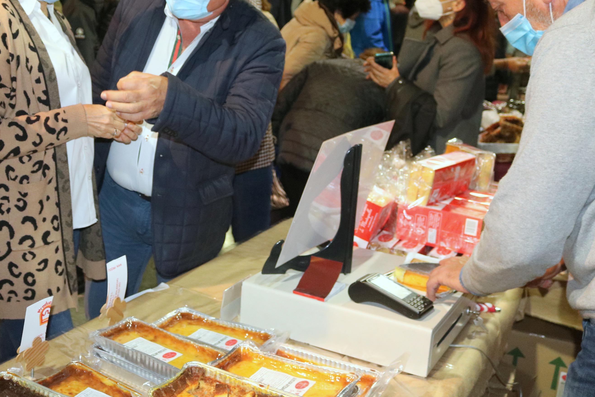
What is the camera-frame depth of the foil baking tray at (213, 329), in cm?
149.3
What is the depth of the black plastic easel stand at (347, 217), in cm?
167.4
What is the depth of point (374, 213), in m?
2.037
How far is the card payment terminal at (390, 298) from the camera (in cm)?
148.5
